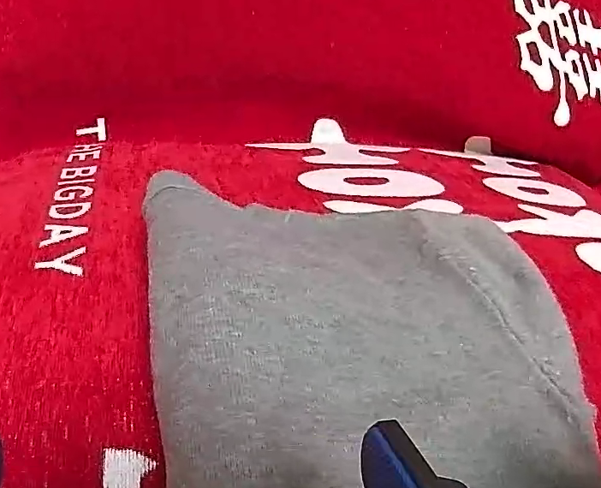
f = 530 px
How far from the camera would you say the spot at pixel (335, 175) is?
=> 487 mm
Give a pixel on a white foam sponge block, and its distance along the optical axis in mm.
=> no white foam sponge block in this image
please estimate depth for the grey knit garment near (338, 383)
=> 194 mm
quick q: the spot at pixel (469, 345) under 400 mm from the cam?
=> yep
